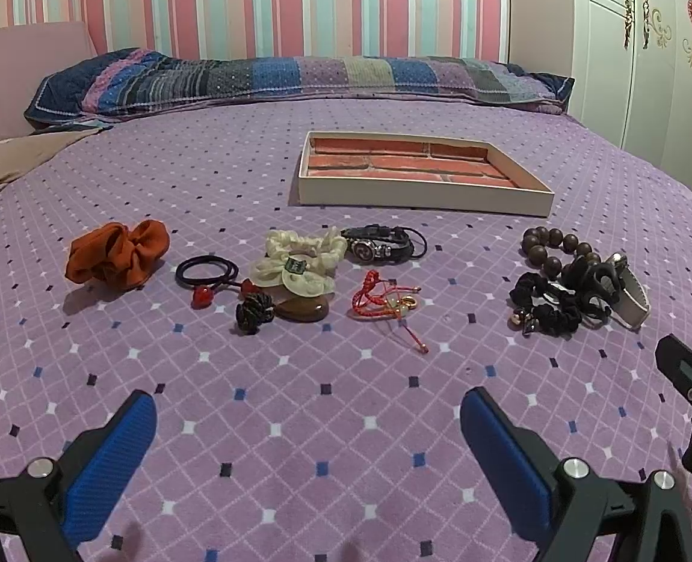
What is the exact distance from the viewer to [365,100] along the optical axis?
112.9 cm

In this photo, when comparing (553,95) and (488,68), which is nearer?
(553,95)

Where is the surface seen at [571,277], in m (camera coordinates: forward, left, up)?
(0.275, -0.194, 0.003)

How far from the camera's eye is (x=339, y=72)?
3.762ft

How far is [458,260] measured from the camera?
1.094 ft

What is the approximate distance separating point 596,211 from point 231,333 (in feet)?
1.76

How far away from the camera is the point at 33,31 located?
89.1 cm

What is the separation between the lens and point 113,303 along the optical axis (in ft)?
0.86

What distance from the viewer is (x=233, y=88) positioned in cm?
110.4

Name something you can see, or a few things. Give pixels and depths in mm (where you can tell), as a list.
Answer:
- wooden bead bracelet (555, 240)
- orange scrunchie (119, 259): 253 mm
- open tray (426, 196): 424 mm
- striped pillow (305, 76): 1131 mm
- cream scrunchie (302, 262): 292 mm
- red cord charm (381, 298)

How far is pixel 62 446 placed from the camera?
0.16 metres

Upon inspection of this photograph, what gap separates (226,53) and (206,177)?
4.889 ft

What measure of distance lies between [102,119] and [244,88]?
550mm

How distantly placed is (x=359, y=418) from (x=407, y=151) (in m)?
0.53

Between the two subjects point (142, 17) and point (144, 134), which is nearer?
point (144, 134)

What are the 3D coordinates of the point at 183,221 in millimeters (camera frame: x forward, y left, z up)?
(386, 182, 68)

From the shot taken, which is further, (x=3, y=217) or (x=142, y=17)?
(x=142, y=17)

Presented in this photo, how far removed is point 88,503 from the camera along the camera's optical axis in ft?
0.18
